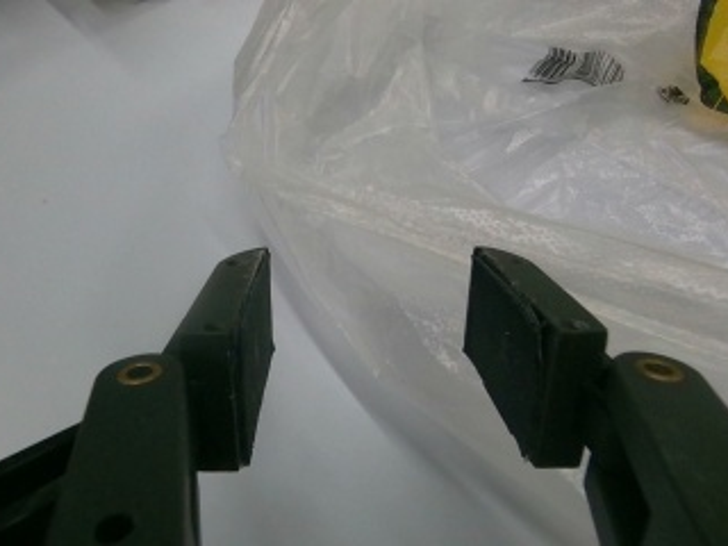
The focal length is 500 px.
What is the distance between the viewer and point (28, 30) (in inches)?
10.87

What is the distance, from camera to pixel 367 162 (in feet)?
0.62

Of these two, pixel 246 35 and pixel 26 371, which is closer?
pixel 26 371

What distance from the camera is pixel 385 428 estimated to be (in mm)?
141

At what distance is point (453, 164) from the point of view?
0.607ft

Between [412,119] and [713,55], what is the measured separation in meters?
0.10

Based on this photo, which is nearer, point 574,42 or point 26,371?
point 26,371

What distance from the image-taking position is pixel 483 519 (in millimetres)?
126

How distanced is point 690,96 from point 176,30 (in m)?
0.24

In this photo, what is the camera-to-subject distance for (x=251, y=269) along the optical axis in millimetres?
97

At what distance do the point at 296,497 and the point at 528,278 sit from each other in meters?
0.09

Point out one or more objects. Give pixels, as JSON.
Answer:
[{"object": "clear plastic bag", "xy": [567, 194]}]

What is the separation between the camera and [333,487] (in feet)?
0.44

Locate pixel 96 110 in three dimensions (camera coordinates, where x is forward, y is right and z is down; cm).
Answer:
(23.4, -13.0, -7.9)

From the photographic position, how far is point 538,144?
18.3 cm

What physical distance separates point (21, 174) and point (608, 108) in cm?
24.9

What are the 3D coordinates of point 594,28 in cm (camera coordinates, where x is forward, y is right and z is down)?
(19.7, 9.0, -9.6)
